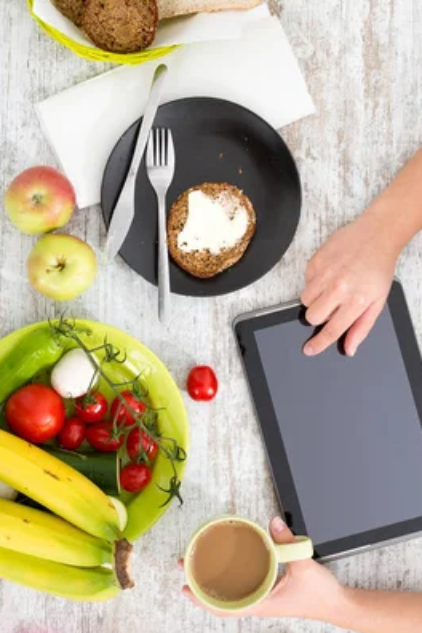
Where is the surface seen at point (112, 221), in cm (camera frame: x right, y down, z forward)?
(-12, -12, 106)

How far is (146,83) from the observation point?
1093 millimetres

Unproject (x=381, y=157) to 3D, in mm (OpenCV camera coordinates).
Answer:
(227, -212, 1140)

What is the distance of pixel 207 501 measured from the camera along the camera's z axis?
1.13 meters

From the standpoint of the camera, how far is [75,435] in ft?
3.54

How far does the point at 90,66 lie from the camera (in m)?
1.11

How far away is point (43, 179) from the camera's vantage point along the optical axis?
1.05m

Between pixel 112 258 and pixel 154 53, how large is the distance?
0.26m

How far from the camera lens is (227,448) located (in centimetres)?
113

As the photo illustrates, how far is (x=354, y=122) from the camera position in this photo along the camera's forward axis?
3.73ft

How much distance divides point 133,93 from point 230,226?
218mm

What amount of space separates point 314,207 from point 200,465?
0.37 metres

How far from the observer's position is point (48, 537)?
0.97 metres

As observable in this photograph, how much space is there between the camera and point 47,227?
1072mm

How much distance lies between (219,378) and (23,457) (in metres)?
0.28

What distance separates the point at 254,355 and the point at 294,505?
199mm

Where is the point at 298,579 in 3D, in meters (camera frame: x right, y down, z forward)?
(0.11, 0.33, 1.09)

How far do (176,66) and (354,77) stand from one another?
24 centimetres
